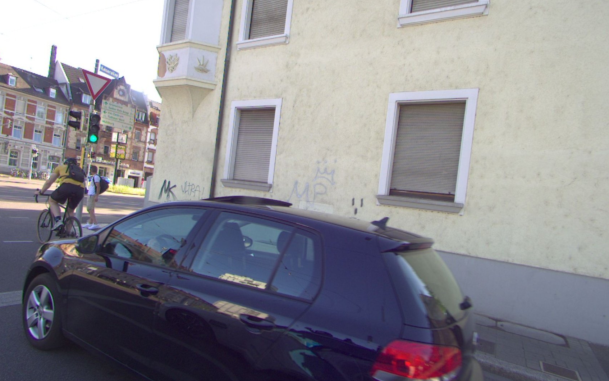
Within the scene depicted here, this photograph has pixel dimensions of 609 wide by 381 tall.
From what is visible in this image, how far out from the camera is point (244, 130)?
349 inches

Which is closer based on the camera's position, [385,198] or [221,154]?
[385,198]

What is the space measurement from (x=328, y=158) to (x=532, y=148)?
3556 millimetres

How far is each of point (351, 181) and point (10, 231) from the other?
309 inches

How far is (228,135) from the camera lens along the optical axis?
893cm

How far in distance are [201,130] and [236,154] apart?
1.31 m

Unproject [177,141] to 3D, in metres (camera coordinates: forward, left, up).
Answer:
(9.85, 3.55, 1.30)

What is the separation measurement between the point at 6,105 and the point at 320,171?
57546 millimetres

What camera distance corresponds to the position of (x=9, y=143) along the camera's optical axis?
155 ft

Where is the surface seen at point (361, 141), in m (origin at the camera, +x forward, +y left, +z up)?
(7.15, -1.12, 0.93)

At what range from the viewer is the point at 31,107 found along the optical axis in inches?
1947

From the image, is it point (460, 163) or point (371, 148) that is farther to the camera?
point (371, 148)

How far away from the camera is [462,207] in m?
6.06

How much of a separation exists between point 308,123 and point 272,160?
1.18 m

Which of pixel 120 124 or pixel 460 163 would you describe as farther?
pixel 120 124

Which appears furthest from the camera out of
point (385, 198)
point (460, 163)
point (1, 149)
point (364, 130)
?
point (1, 149)

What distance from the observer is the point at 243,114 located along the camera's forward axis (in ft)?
29.3

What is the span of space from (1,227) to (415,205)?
9.52 metres

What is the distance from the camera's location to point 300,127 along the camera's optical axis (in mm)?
7878

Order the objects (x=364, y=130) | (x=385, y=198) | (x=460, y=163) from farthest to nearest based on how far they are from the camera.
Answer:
(x=364, y=130) → (x=385, y=198) → (x=460, y=163)

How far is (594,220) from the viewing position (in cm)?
531

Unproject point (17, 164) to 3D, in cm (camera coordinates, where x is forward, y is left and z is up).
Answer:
(4865, 4035, 345)

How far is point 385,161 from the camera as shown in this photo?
22.6 ft
